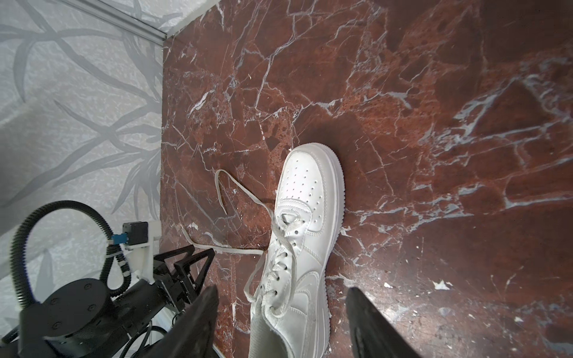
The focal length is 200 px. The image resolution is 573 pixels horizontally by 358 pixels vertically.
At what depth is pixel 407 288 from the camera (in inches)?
8.62

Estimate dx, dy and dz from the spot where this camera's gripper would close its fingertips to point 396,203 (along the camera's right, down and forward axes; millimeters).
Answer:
(131, -27, 129)

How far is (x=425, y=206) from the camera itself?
20.7cm

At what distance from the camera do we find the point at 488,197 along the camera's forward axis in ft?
0.584

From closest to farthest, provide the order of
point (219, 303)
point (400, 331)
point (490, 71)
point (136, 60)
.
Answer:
point (490, 71) < point (400, 331) < point (219, 303) < point (136, 60)

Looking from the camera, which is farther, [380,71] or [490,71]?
[380,71]

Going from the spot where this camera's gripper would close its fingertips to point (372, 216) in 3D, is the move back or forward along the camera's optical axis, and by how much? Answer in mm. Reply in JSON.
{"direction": "forward", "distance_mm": 146}

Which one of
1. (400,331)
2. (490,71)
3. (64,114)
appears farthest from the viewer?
(64,114)

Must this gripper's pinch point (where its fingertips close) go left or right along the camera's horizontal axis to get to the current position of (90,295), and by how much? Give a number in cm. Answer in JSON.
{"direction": "left", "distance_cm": 21.9}

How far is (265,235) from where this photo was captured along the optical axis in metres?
0.352

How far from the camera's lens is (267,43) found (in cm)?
33.7

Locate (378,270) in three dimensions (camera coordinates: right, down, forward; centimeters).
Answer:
(11.6, 10.0, 23.7)

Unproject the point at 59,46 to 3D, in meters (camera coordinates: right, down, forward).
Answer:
(-0.532, -0.306, 0.490)

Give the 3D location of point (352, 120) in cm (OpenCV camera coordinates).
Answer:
(9.1, -6.9, 25.2)

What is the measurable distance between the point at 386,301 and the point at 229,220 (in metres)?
0.298

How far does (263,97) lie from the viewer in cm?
34.7

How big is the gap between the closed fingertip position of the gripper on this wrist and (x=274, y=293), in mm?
134

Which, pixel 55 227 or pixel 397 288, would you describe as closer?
pixel 397 288

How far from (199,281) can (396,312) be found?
0.960 feet

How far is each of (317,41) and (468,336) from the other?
0.352 m

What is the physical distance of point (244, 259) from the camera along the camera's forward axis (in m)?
0.390

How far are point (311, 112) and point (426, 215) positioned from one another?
0.183 metres

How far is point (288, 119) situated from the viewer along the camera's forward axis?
1.032 feet

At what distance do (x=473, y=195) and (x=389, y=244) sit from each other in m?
0.088

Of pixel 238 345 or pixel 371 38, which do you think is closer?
pixel 371 38

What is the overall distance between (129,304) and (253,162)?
0.271 m

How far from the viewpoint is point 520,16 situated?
0.164 m
